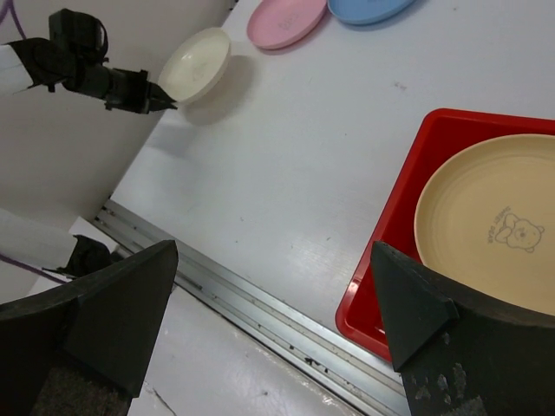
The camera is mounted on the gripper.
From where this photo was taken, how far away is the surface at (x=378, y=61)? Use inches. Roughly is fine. About 23 inches.
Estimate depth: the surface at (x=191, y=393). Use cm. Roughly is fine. About 49 centimeters.
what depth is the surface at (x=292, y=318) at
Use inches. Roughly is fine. About 18 inches.
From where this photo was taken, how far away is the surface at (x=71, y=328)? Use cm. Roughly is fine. About 8 centimeters.
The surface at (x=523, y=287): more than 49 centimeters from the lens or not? No.
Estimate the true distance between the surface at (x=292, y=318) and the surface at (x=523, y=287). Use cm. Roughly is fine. About 27 centimeters.
